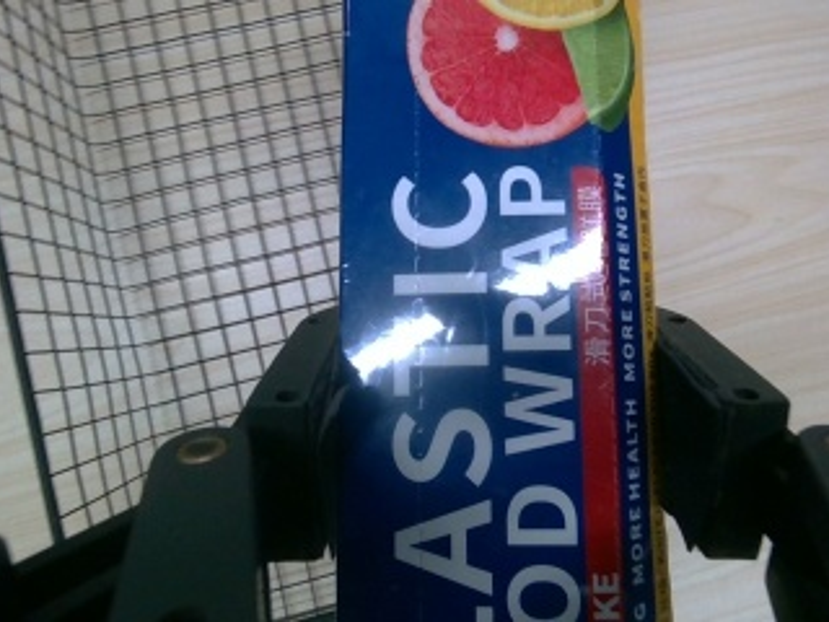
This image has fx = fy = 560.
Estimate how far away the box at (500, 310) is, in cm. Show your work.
Physical size ~ 4.1 cm
Edges: (340, 310), (651, 310)
Apparent size = 651 - 340 = 311 px
Distance = focal length * physical size / apparent size = 560 * 4.1 / 311 = 7.4 cm
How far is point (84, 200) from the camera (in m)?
0.247
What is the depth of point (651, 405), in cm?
7.4
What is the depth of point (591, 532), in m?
0.069
